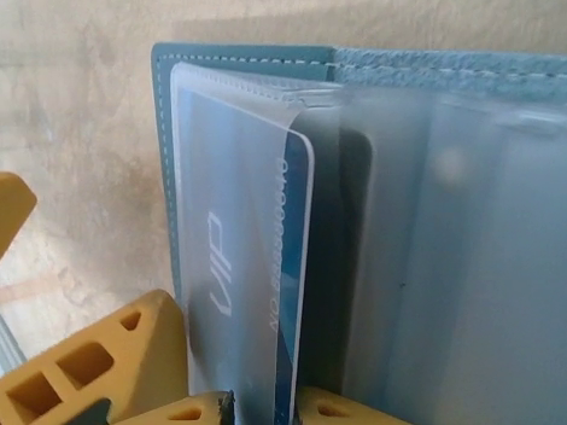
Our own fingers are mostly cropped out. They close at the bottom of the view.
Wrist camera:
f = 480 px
Operator: how much distance between gripper fingers and the card holder located at <393, 67>
Use m.
Robot: 0.067 m
